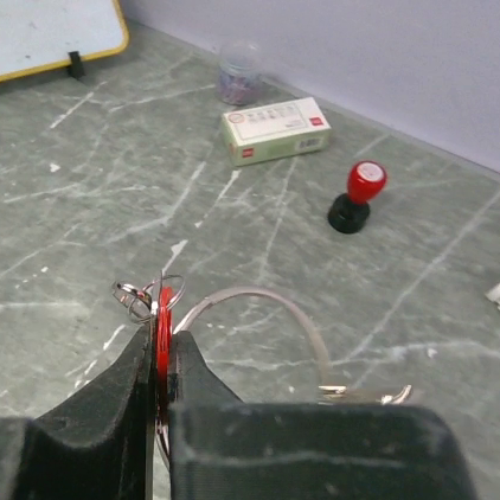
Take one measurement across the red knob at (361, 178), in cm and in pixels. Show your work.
Actual span ≈ 3.3 cm
Edges: (352, 169), (376, 193)
Span in pixels = √((376 − 352)² + (193 − 169)²) = 34 px
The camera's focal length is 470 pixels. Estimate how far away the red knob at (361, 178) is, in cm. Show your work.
Depth = focal length × actual span / span in pixels = 470 × 3.3 / 34 = 45.6 cm
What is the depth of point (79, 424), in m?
0.075
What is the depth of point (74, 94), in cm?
59.2
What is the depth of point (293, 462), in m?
0.032
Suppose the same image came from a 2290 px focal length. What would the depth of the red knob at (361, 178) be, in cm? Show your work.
Depth = focal length × actual span / span in pixels = 2290 × 3.3 / 34 = 222.3 cm
